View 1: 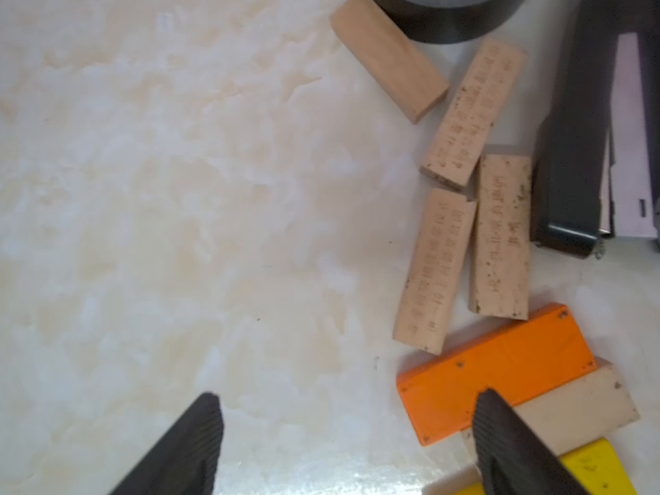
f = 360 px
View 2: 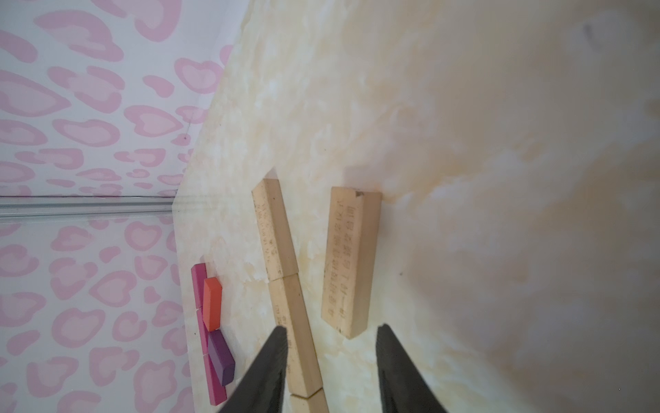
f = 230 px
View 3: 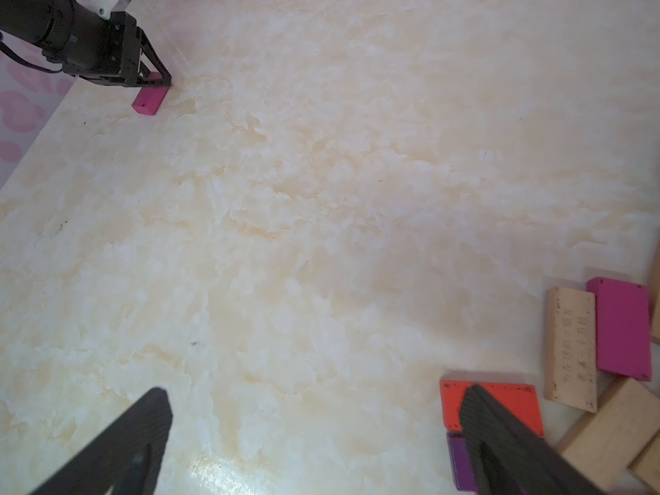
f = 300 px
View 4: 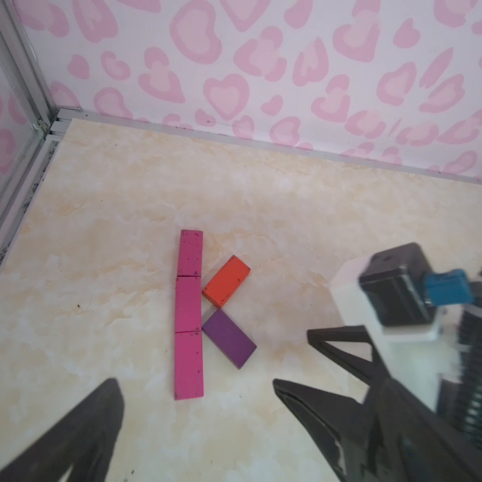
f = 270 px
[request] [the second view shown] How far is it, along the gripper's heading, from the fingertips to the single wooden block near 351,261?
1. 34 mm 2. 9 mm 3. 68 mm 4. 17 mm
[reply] 1
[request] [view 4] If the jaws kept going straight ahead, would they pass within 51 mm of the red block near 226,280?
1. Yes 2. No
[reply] 2
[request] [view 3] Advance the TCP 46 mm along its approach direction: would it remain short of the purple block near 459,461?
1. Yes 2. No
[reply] 1
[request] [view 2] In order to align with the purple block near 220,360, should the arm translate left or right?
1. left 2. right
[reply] 1
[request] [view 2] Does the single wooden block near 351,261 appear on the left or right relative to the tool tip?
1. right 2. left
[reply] 1
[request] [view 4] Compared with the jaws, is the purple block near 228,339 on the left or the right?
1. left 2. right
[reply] 1
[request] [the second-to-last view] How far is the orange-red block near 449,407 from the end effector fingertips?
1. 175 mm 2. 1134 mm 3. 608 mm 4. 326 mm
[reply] 1
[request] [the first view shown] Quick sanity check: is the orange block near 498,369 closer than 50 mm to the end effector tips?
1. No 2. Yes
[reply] 1
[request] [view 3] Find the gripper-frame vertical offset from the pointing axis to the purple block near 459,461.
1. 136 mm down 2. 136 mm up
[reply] 1
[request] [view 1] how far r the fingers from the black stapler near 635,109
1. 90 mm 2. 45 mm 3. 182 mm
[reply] 3
